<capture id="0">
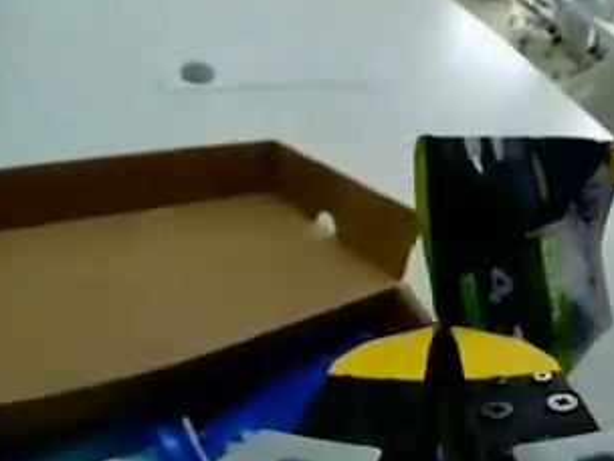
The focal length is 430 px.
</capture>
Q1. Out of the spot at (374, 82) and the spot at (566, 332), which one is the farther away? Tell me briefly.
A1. Probably the spot at (374, 82).

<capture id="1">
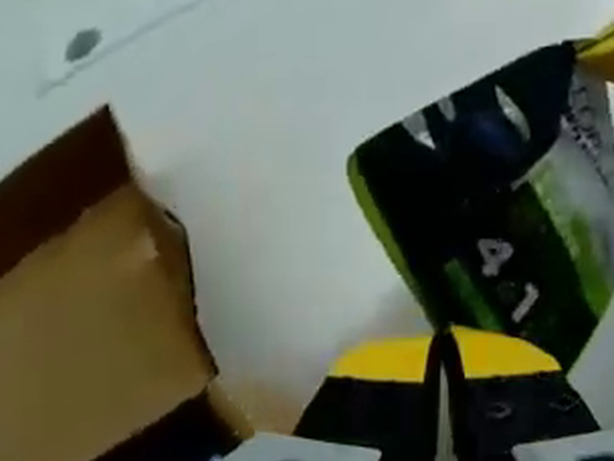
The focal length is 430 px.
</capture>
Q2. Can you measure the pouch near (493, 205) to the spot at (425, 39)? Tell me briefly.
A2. 0.17 metres or so.

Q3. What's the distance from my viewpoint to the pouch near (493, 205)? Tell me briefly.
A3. Looks like 0.14 metres.

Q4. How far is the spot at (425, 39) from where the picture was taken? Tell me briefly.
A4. Approximately 0.26 metres.

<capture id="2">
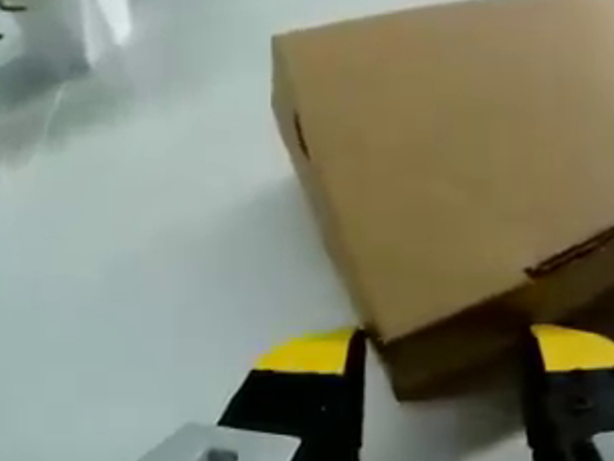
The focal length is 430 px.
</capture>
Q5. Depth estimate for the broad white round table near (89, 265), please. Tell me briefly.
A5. Around 0.25 metres.

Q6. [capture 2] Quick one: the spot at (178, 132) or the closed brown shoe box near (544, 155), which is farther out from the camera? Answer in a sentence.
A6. The spot at (178, 132) lies farther out.

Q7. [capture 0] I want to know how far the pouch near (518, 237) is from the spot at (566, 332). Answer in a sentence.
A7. It comes to 0.07 metres.

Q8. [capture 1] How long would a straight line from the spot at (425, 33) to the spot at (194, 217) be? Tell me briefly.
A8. roughly 0.19 metres

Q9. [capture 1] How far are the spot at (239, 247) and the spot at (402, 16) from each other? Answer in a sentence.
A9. My estimate is 0.20 metres.

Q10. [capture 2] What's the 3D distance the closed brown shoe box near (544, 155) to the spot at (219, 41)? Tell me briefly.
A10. Close to 0.36 metres.

